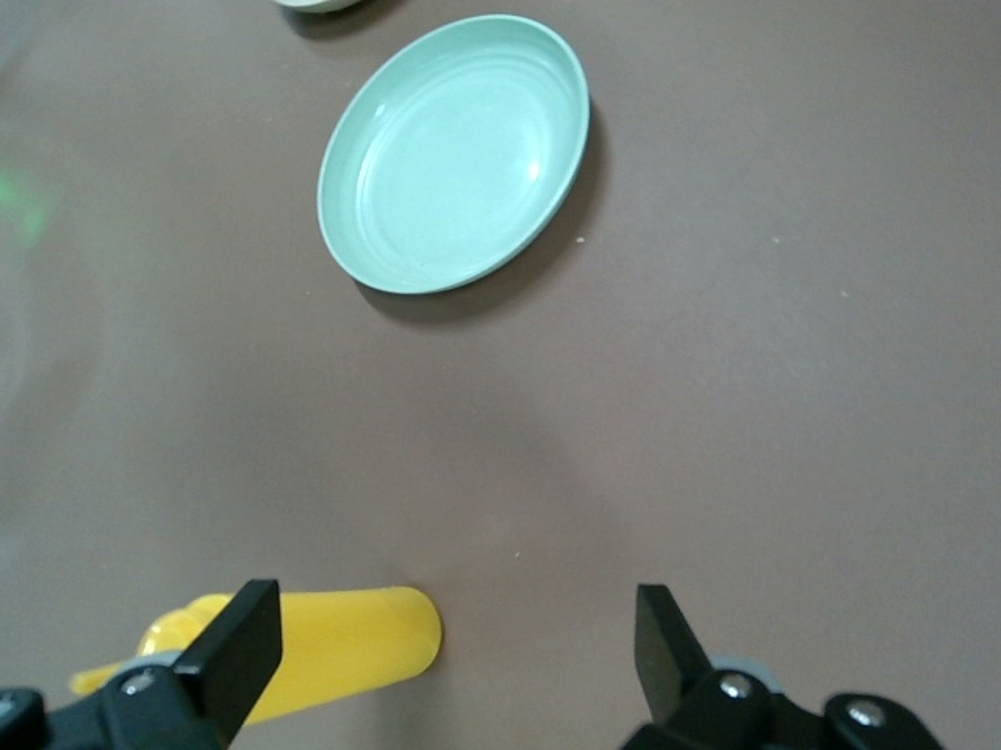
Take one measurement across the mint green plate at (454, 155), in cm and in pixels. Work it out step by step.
Physical size ≈ 19.6 cm
Edge pixels: (352, 274), (558, 34)
Size in the image = √((558 - 352)² + (274 - 34)²) = 316 px
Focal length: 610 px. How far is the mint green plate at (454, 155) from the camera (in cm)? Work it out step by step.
Depth = focal length · physical size / size in the image = 610 · 19.6 / 316 = 37.8 cm
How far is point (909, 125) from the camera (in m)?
0.294
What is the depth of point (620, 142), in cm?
36.2
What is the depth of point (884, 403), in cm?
26.8
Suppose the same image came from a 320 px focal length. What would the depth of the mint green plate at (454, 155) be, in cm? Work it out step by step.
Depth = focal length · physical size / size in the image = 320 · 19.6 / 316 = 19.8 cm
